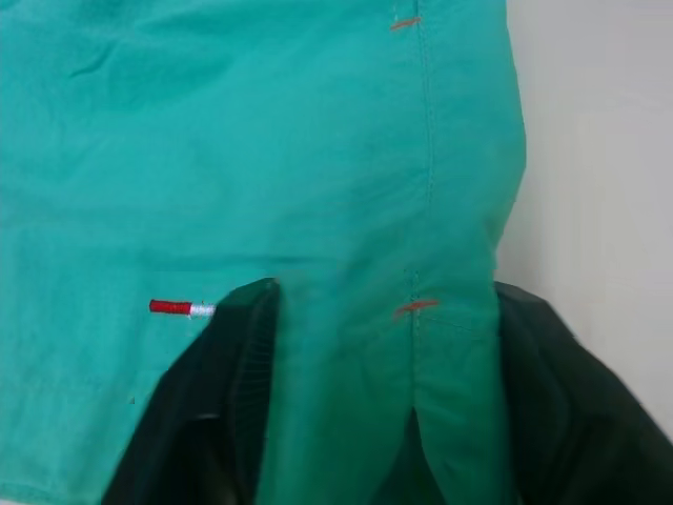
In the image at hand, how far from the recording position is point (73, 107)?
149 mm

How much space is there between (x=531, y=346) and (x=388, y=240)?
0.138ft

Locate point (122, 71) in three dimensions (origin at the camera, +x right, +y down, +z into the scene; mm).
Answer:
(-78, -67, 148)

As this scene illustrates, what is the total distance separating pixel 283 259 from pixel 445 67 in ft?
0.216

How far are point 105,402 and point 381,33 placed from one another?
127 mm

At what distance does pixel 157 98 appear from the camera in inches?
5.60

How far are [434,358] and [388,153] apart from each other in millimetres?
54

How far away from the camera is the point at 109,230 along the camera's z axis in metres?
0.124

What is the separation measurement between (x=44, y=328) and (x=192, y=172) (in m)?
0.063

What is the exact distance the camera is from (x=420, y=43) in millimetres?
112

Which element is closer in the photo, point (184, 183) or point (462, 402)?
point (462, 402)

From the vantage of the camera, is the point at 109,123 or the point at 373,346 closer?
the point at 373,346

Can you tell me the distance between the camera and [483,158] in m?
0.100

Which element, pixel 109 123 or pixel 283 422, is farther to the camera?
pixel 109 123

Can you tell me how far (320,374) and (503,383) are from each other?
4.0 centimetres

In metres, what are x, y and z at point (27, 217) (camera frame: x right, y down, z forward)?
(-0.100, -0.012, 0.131)

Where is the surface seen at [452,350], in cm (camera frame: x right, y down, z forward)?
(2.3, 1.9, 8.1)

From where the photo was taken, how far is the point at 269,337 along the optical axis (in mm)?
85

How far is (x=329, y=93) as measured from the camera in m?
0.120

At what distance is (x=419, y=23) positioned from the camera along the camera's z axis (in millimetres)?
113

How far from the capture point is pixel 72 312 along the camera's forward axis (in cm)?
11.9
